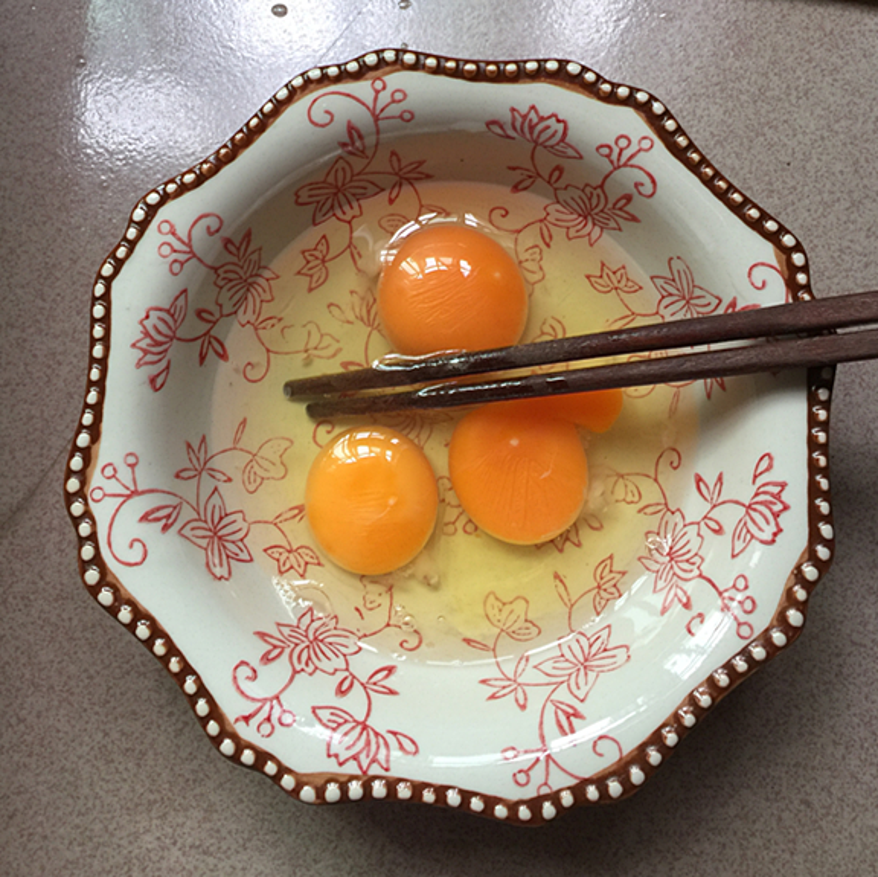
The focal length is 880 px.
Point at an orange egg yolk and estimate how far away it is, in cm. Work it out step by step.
Location: (451, 293)
Endpoints: (378, 293), (526, 293)
Apparent size = 526 - 378 = 148 px
Actual size: about 4.1 cm
Distance = focal length * actual size / apparent size = 880 * 4.1 / 148 = 24.4 cm
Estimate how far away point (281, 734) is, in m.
0.204
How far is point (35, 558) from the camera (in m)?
0.251
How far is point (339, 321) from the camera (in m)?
0.258
